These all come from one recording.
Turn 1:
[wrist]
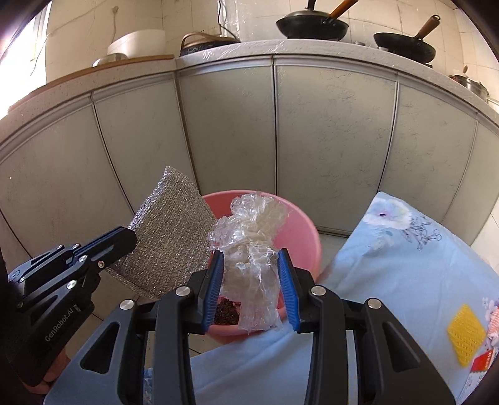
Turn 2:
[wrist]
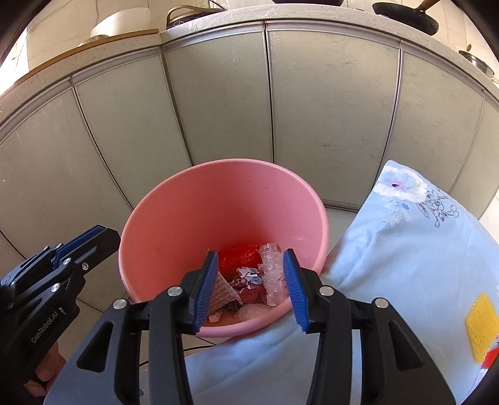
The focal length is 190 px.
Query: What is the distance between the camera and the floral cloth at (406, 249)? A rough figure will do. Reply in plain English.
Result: That's 15 cm.
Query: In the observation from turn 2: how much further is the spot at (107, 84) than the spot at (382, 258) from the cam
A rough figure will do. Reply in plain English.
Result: Estimated 20 cm.
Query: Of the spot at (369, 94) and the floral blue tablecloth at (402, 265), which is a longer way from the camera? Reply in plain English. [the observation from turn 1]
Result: The spot at (369, 94), it's more distant.
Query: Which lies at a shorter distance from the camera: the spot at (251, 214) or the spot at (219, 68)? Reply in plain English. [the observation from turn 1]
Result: The spot at (251, 214).
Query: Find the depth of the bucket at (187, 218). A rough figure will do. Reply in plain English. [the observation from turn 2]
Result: About 28 cm.
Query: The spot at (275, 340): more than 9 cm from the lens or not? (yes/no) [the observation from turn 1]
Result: Yes
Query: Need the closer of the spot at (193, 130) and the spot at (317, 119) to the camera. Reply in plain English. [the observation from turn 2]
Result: The spot at (317, 119) is closest.
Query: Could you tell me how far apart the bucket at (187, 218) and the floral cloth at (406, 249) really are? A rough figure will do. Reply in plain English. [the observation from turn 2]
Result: Approximately 29 cm.
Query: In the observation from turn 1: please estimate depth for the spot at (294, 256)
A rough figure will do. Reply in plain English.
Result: About 28 cm from the camera.
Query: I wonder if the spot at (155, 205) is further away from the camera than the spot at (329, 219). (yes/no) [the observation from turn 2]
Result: No
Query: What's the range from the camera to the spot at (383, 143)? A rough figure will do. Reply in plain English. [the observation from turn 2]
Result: About 50 cm from the camera.
